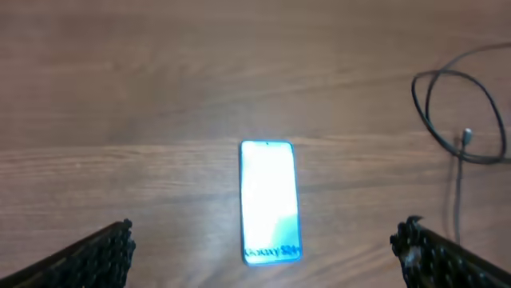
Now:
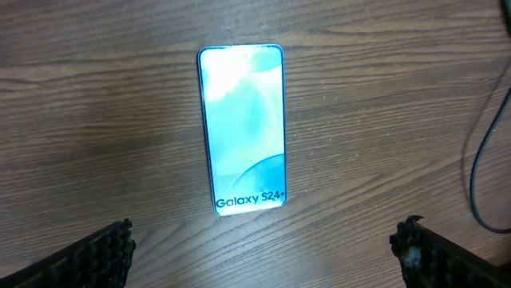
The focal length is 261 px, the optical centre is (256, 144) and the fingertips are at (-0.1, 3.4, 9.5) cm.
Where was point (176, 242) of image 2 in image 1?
out of view
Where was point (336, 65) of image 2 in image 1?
[328, 157]
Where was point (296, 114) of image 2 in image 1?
[305, 188]
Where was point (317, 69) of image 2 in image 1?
[316, 159]
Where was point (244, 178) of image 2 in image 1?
[267, 232]
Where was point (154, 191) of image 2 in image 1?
[198, 238]
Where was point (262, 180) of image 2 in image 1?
[281, 235]
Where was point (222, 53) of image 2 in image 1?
[255, 144]
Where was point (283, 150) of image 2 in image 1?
[296, 213]
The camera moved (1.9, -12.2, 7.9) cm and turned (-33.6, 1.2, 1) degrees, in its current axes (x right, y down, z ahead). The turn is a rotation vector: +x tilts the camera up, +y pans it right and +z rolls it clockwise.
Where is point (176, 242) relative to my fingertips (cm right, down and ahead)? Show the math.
Match in image 1: out of view, so can't triangulate
Estimated depth ≈ 26.3 cm
Right of the camera = (x - centre x) · depth / focal length = (176 - 256) · 26.3 / 261 = -8.1 cm
Down from the camera = (y - centre y) · depth / focal length = (242 - 144) · 26.3 / 261 = 9.9 cm
From the fingertips = (right, down, depth) - fingertips = (-8.1, 9.9, 26.3) - (-0.1, 3.4, 9.5) = (-8.0, 6.5, 16.8) cm
Would the fingertips close on that exact spot? no
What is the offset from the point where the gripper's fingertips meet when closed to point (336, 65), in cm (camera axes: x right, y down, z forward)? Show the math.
Match in image 1: (328, 157)
Lens distortion: small
Without the rotation = (328, 157) rotated by (33.6, -1.2, -1) degrees = (332, -12)
Shift in y = -12 - 65 = -77 px
Pixels from centre = -12 - 144 = -156 px
Depth = (focal length · move down - pixels from centre · move ahead) / shift = (261 · (-12.2) - (-156) · 7.9) / (-77) = (-3184.2 - (-1232.4)) / (-77) = -1951.8 / (-77) = 25.3 cm
Right of the camera = (x - centre x) · depth / focal length = (336 - 256) · 25.3 / 261 = 7.8 cm
Down from the camera = (y - centre y) · depth / focal length = (65 - 144) · 25.3 / 261 = -7.7 cm
From the fingertips = (right, down, depth) - fingertips = (7.8, -7.7, 25.3) - (-0.1, 3.4, 9.5) = (7.9, -11.1, 15.8) cm
Would the fingertips close on that exact spot? no
